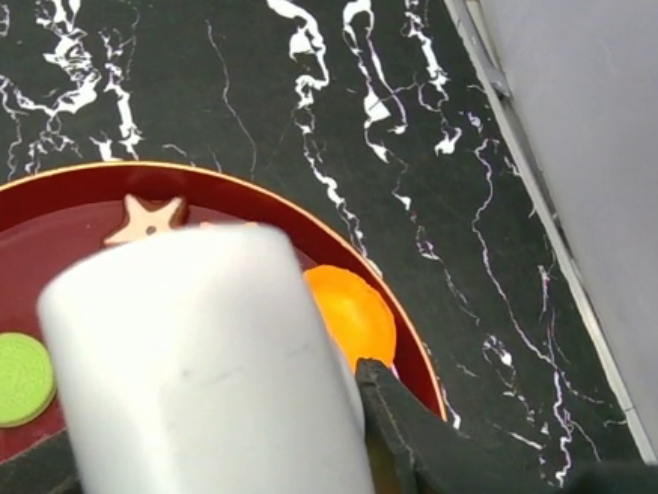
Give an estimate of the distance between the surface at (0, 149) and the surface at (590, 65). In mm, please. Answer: 330 mm
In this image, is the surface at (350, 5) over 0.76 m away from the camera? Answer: no
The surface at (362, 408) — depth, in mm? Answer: 119 mm
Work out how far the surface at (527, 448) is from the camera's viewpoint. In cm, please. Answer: 33.9 cm
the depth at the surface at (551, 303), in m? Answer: 0.372 m
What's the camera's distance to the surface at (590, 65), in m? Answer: 0.377 m
